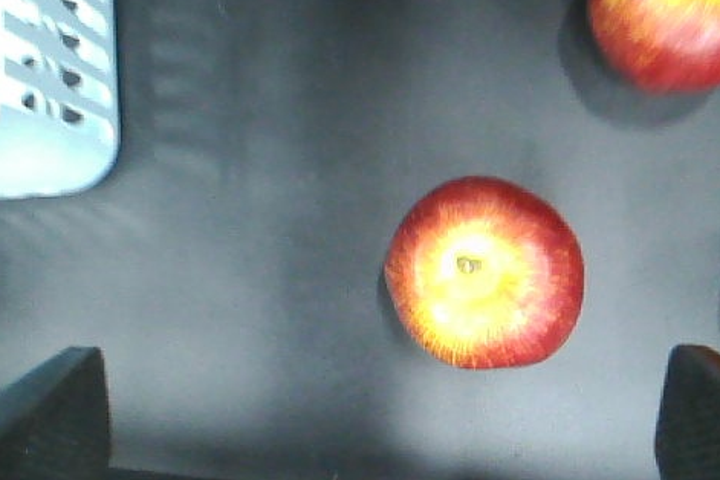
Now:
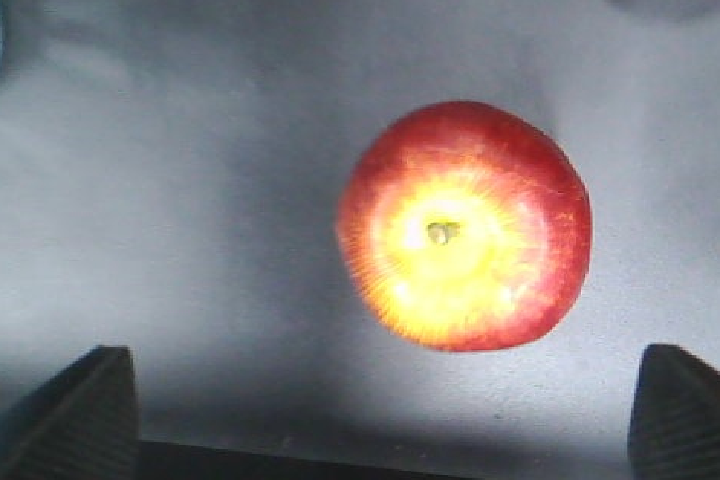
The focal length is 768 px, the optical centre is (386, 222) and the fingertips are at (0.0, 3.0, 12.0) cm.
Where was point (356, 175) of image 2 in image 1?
[401, 227]
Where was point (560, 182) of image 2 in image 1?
[556, 228]
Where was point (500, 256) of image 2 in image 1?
[513, 280]
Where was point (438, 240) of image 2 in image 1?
[465, 270]
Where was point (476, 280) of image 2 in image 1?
[495, 300]
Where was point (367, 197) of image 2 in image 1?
[410, 240]
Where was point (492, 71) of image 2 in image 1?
[503, 167]
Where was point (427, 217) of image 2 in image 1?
[456, 252]
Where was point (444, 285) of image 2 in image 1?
[470, 305]
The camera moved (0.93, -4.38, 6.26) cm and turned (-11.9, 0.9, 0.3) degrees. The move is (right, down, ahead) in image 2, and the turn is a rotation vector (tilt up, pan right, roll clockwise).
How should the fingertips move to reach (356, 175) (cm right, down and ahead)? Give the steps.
Same point in image 1: (401, 227)
Lens distortion: small
Without the rotation = (401, 227) rotated by (11.9, -0.9, -0.3) degrees = (389, 65)
Parallax in y = 65 - 175 = -110 px
Pixels from centre = 65 - 222 = -157 px
Depth = (focal length * move down - pixels from centre * move ahead) / parallax = (768 * (-4.38) - (-157) * 6.26) / (-110) = (-3363.84 - (-982.82)) / (-110) = -2381.02 / (-110) = 21.6 cm
Right of the camera = (x - centre x) * depth / focal length = (356 - 386) * 21.6 / 768 = -0.8 cm
Down from the camera = (y - centre y) * depth / focal length = (175 - 222) * 21.6 / 768 = -1.3 cm
Offset = (right, down, depth) - fingertips = (-0.8, -1.3, 21.6) - (0.0, 3.0, 12.0) = (-0.8, -4.3, 9.6) cm
Would the fingertips close on that exact spot? no
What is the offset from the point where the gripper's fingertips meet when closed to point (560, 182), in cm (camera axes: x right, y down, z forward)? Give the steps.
Same point in image 1: (556, 228)
Lens distortion: small
Without the rotation = (556, 228) rotated by (11.9, -0.9, -0.3) degrees = (546, 66)
Parallax in y = 66 - 182 = -116 px
Pixels from centre = 66 - 222 = -156 px
Depth = (focal length * move down - pixels from centre * move ahead) / parallax = (768 * (-4.38) - (-156) * 6.26) / (-116) = (-3363.84 - (-976.56)) / (-116) = -2387.28 / (-116) = 20.6 cm
Right of the camera = (x - centre x) * depth / focal length = (560 - 386) * 20.6 / 768 = 4.7 cm
Down from the camera = (y - centre y) * depth / focal length = (182 - 222) * 20.6 / 768 = -1.1 cm
Offset = (right, down, depth) - fingertips = (4.7, -1.1, 20.6) - (0.0, 3.0, 12.0) = (4.7, -4.1, 8.6) cm
Would the fingertips close on that exact spot? no
